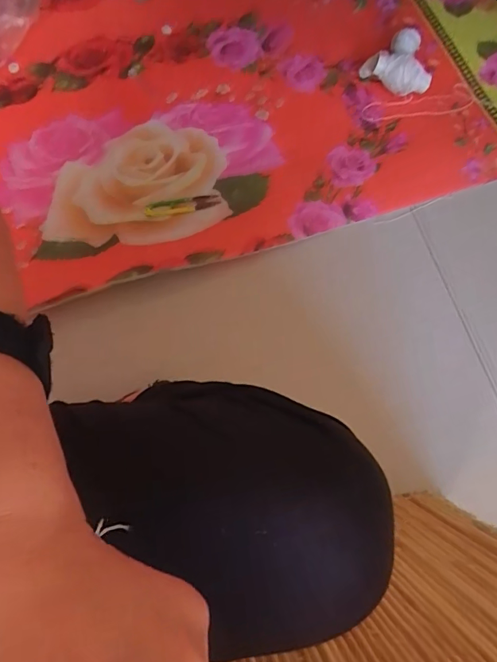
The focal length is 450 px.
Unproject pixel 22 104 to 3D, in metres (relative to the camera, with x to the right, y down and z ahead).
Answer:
(-0.439, -0.440, 0.884)

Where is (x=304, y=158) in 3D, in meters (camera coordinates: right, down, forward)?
(0.100, -0.307, 0.809)

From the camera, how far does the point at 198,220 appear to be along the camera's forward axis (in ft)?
2.488

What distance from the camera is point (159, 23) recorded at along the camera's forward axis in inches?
42.03

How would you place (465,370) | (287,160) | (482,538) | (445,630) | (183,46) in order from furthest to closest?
(183,46) > (287,160) > (465,370) > (482,538) > (445,630)

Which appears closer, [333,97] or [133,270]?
[133,270]

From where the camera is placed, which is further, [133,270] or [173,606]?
[133,270]

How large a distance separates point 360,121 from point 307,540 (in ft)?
2.729

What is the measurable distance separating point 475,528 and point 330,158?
2.046 ft

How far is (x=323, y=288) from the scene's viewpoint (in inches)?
28.34

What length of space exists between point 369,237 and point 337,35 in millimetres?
553

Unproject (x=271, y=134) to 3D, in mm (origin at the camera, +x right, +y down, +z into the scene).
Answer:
(42, -359, 831)

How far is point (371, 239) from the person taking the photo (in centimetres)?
76.2

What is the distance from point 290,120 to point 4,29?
23.30 inches

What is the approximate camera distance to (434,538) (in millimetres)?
486

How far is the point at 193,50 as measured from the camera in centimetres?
93.5

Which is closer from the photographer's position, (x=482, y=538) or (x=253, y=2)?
(x=482, y=538)

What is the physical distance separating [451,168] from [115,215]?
591 mm

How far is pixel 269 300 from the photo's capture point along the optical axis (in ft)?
2.376

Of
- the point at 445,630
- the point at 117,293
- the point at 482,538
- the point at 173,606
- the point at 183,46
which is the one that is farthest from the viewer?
the point at 183,46

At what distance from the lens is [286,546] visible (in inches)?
7.86

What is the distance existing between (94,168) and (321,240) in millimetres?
419

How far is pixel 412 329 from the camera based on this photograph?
697 millimetres
